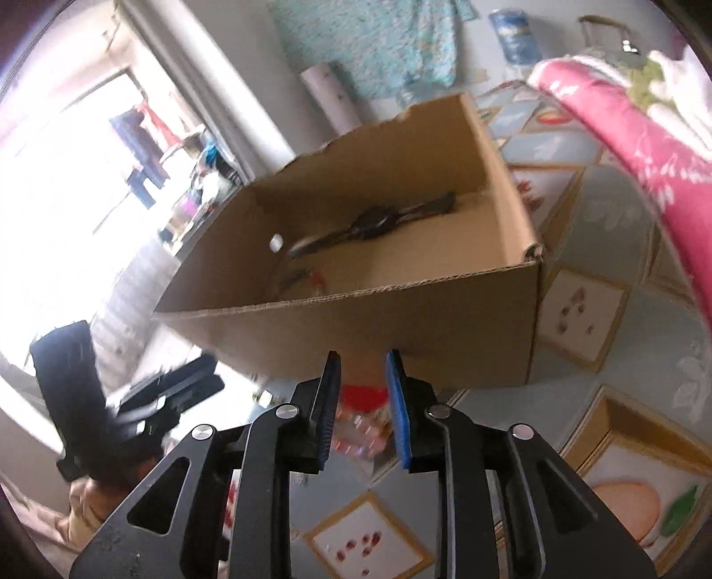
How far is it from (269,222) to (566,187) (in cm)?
36.3

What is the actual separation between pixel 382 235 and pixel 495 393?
21.6 centimetres

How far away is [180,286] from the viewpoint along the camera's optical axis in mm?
248

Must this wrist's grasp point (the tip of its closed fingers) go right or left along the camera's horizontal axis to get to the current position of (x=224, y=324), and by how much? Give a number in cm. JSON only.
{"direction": "left", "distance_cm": 8.5}

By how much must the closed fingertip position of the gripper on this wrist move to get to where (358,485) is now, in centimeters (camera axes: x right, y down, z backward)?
(-0.5, 9.1, -2.5)

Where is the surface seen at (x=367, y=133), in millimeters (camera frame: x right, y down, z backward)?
(4, -166, -253)

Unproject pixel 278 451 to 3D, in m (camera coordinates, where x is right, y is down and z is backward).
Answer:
(-0.023, 0.042, -0.063)

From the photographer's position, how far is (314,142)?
1.90m

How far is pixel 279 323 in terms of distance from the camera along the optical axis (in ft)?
0.43

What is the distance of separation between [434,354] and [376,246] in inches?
8.02

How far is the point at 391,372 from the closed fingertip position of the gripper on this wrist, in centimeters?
2.5

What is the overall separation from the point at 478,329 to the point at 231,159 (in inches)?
77.71

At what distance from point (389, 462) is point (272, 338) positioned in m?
0.11

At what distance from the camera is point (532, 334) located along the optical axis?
9.6 centimetres

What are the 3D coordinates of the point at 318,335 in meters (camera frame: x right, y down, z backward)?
(-0.022, 0.020, -0.133)

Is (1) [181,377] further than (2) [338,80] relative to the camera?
No

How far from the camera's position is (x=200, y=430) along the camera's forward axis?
0.215 ft

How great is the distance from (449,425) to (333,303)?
0.200ft

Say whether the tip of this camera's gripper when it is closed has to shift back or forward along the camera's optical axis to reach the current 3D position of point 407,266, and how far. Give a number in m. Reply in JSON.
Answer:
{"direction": "forward", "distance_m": 0.134}

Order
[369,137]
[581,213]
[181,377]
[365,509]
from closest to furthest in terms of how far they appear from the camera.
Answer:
[365,509] → [581,213] → [181,377] → [369,137]

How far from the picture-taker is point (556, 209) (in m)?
0.19

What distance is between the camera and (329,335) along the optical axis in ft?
0.42

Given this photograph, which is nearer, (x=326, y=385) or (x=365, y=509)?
(x=326, y=385)

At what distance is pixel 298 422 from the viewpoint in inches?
3.01

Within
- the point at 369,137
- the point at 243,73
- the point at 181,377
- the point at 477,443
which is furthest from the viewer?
the point at 243,73

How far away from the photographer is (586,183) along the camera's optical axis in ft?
0.59

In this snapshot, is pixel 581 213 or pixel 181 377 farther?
pixel 181 377
